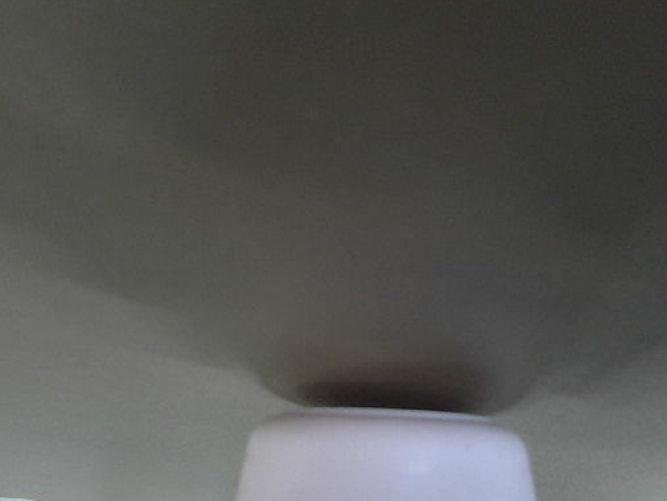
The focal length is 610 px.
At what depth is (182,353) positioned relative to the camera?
0.374 feet

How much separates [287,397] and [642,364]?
0.073m

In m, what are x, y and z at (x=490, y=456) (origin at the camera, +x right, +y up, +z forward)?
(0.024, -0.031, 0.092)

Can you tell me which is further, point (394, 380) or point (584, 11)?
point (394, 380)

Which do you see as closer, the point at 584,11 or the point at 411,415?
the point at 584,11

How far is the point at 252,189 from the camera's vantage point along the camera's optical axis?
0.062 meters

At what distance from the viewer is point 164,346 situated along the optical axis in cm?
11.2

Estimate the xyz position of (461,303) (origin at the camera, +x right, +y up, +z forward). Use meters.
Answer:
(0.017, -0.007, 0.082)

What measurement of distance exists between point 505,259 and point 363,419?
0.120ft

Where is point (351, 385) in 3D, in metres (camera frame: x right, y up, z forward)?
(0.004, -0.027, 0.122)

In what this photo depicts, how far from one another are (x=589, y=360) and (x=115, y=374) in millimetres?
95

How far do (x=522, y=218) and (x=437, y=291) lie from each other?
0.065ft

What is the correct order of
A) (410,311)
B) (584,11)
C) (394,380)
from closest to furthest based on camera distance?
(584,11) → (410,311) → (394,380)

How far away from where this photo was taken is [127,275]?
3.30 inches

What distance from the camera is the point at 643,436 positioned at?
0.467 ft

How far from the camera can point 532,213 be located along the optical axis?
0.201 feet

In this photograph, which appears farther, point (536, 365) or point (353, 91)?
point (536, 365)

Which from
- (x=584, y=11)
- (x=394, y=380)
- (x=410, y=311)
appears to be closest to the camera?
(x=584, y=11)

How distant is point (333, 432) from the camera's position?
0.091 meters

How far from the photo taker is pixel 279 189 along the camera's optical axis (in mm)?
61

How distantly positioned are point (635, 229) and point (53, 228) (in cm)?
6.5

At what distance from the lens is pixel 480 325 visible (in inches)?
3.51

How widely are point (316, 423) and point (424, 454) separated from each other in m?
0.017
